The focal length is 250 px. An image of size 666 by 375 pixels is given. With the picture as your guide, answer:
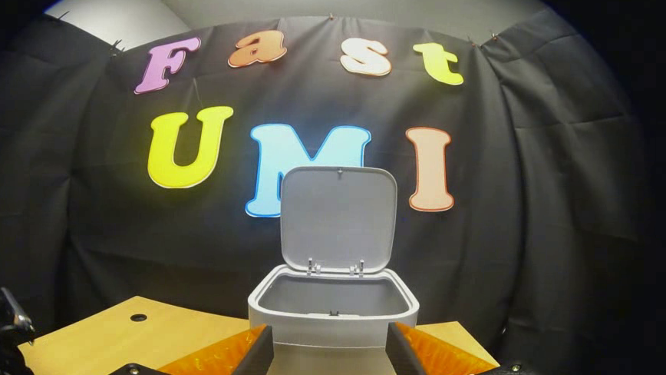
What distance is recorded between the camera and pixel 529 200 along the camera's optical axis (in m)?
0.684

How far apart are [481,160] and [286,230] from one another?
2.409 ft

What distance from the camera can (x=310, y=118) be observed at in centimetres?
72.7

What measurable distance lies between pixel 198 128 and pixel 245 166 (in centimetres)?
23.4

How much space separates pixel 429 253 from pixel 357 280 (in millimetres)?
387

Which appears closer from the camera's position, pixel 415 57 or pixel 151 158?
pixel 151 158

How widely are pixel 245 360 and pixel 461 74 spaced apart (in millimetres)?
1147

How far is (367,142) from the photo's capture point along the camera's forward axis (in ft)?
2.401

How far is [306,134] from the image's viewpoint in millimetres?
717

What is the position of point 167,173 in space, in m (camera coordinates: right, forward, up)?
(-0.517, 0.644, 0.072)

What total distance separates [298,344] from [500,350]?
3.163ft

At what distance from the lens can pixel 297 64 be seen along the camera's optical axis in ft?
2.487

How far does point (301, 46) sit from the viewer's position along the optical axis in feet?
2.544

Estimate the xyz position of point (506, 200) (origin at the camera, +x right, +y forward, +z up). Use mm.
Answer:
(645, 744, -29)

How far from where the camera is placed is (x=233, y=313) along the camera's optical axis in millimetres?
615

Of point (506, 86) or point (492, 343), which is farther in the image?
point (506, 86)

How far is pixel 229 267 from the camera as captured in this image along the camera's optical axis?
0.637 m

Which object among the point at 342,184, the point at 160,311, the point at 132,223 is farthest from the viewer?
the point at 132,223

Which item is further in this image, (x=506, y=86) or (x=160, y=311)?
(x=506, y=86)

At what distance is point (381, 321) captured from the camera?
0.688ft

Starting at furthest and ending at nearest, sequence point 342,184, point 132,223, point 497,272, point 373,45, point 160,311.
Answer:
1. point 373,45
2. point 497,272
3. point 132,223
4. point 160,311
5. point 342,184

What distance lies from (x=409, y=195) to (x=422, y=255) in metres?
0.215

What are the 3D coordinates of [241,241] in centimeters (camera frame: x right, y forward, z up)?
(-26.5, 65.3, -17.0)
